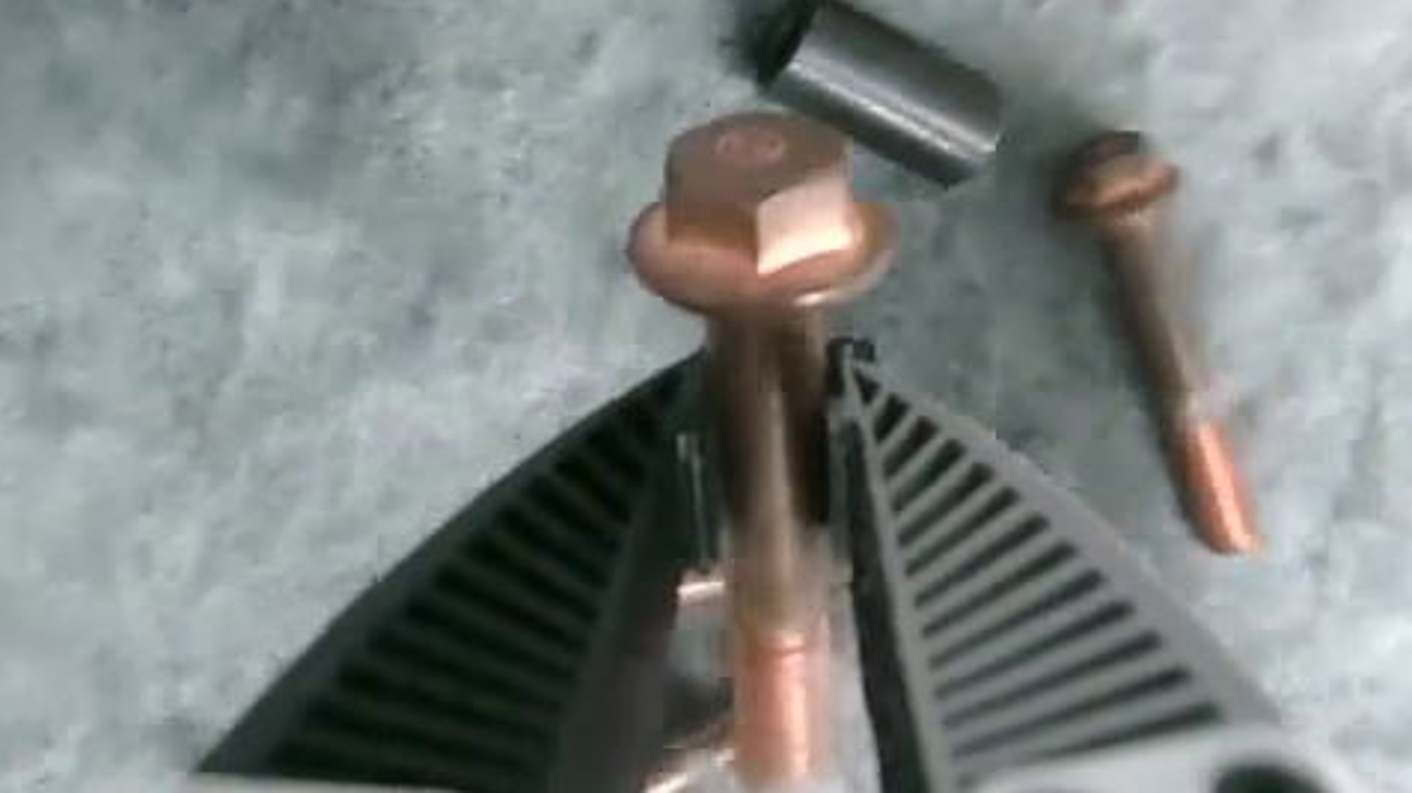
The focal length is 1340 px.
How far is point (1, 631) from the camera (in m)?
0.17
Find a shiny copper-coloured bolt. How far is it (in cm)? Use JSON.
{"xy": [1119, 185], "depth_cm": 20.9}
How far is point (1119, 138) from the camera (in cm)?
21.4
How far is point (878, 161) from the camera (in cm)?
20.8
